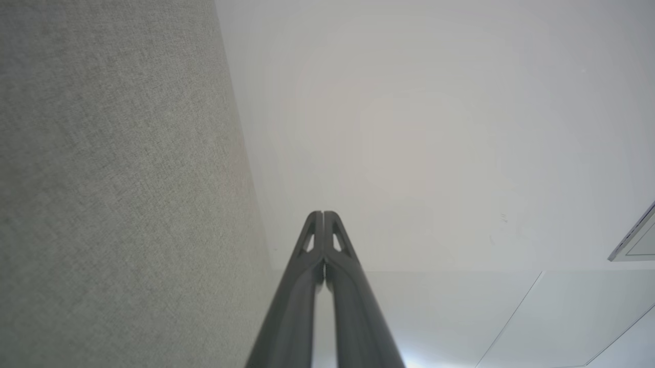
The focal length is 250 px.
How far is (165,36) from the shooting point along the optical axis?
195mm

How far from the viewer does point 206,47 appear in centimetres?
26.7

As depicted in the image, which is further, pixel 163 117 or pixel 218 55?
pixel 218 55

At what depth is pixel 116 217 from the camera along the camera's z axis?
0.476 feet

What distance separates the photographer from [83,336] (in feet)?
0.407

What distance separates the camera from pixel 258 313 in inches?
16.08

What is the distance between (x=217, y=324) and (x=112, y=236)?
0.176m

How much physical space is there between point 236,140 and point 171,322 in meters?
0.226

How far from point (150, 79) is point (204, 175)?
0.099 meters

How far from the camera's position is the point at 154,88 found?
180 mm

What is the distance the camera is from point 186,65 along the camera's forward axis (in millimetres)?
223

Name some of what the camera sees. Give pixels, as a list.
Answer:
- pale wall [435, 127]

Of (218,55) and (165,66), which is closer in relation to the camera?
(165,66)

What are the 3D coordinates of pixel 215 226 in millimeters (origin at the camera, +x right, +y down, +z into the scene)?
(-119, 54, 264)

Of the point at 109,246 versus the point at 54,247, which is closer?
the point at 54,247

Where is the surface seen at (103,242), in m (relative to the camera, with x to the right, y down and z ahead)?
(-0.128, 0.038, 0.136)

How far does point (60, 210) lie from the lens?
114 mm

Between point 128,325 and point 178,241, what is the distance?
0.214 feet
